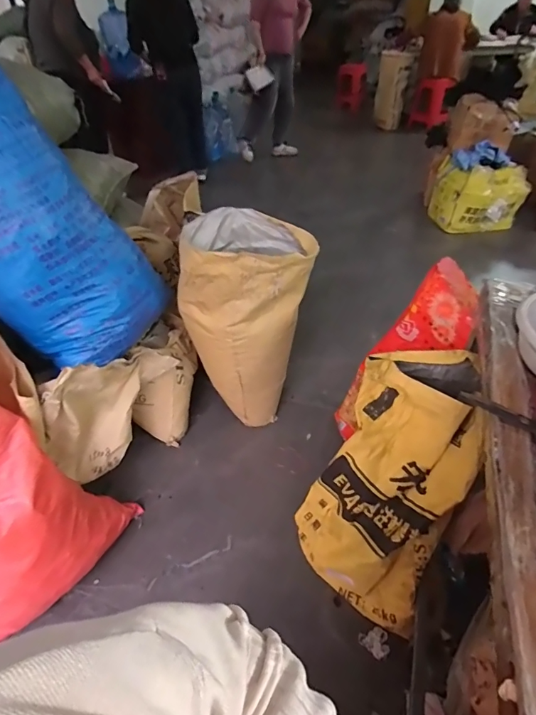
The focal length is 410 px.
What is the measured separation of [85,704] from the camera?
16.3 cm

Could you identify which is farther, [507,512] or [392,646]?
[392,646]

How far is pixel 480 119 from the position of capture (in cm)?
228.7

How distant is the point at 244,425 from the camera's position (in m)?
1.429

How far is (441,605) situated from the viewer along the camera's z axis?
957 millimetres

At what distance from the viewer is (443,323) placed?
99.5 centimetres

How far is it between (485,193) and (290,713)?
2.667 m

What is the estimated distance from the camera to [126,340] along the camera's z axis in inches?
45.28

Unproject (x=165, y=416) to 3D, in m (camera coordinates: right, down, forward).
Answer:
(-0.340, 0.198, 1.359)

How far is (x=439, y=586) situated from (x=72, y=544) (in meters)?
0.876

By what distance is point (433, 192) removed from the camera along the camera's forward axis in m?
2.557

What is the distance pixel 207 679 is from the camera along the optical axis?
0.726 ft

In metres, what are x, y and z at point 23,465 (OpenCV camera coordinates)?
(-0.555, 0.246, 0.927)

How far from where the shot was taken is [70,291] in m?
1.023

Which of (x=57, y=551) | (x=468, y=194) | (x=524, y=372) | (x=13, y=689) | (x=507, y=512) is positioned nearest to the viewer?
(x=13, y=689)

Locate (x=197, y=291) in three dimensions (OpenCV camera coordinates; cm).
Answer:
(-19.9, -18.7, 116.1)

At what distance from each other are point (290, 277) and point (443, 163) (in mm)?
1956

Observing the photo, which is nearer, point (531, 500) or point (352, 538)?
point (531, 500)

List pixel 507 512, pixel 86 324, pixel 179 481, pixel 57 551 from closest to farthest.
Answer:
pixel 507 512
pixel 57 551
pixel 86 324
pixel 179 481

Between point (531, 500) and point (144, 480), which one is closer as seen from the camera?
point (531, 500)

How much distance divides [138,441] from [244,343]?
519mm

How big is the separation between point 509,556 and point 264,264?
2.710ft

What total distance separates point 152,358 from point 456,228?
2085 mm
